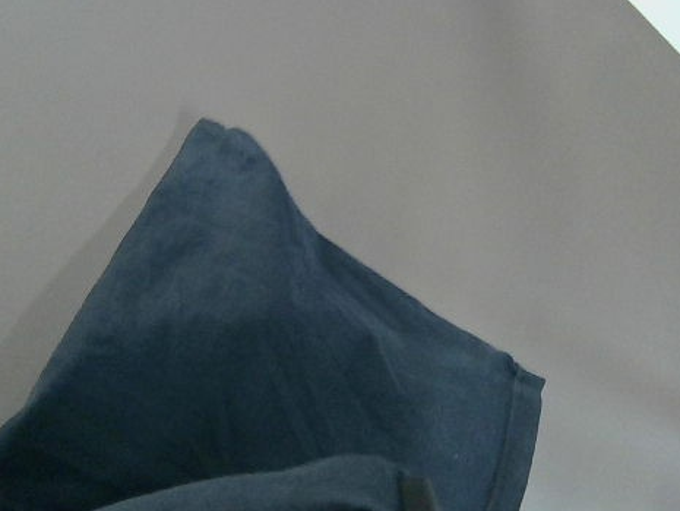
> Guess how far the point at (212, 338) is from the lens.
0.320 metres
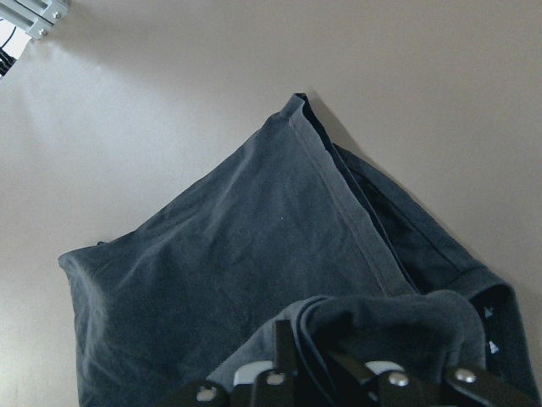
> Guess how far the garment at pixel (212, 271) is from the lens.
0.309 metres
